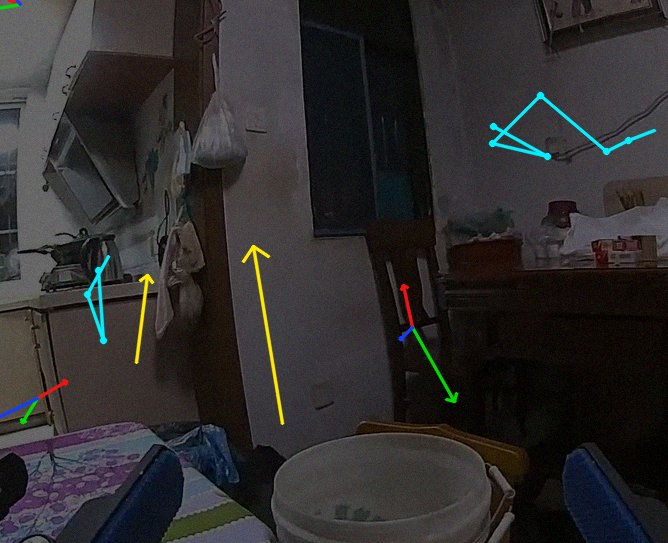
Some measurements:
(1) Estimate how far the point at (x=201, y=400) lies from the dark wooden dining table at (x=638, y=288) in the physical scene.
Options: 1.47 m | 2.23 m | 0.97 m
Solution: 1.47 m
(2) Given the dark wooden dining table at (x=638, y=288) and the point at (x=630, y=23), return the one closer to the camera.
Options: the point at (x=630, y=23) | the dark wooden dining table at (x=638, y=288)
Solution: the dark wooden dining table at (x=638, y=288)
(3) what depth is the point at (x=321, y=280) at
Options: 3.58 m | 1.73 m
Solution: 1.73 m
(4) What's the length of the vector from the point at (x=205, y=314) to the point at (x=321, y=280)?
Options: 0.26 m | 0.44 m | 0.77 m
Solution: 0.44 m
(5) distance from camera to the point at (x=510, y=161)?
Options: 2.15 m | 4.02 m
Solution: 2.15 m
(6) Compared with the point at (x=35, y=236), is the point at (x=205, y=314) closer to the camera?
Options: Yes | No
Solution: Yes
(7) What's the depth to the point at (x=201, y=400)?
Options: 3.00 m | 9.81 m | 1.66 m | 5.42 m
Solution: 1.66 m
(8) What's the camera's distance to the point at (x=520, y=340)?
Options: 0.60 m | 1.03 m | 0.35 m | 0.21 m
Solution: 1.03 m
